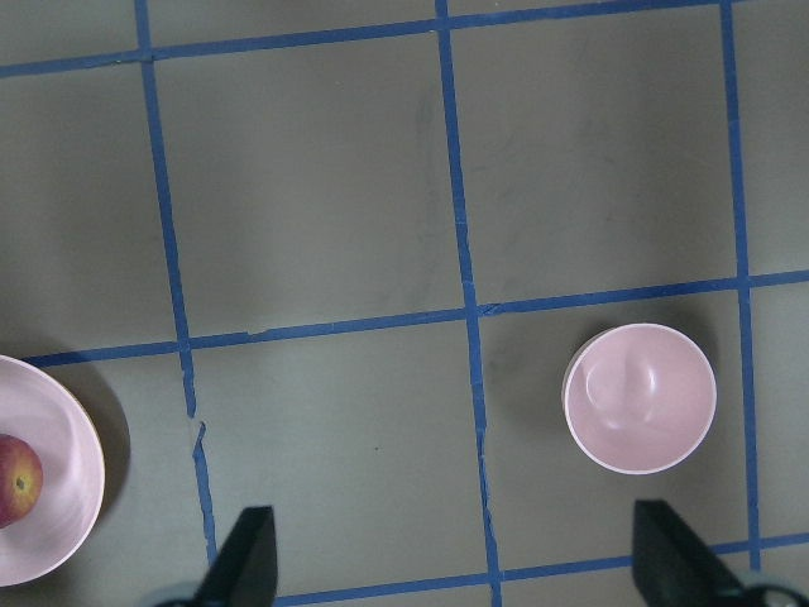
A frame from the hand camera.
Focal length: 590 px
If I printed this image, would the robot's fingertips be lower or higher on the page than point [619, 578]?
higher

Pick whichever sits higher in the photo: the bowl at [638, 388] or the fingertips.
the bowl at [638, 388]

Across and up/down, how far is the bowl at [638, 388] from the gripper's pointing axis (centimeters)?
18.6 cm to the right; 5.0 cm down

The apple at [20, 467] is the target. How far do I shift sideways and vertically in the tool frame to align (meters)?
0.317 m to the left; 0.100 m down

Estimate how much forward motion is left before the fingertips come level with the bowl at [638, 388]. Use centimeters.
34.7 cm

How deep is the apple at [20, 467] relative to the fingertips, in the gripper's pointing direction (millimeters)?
286 mm

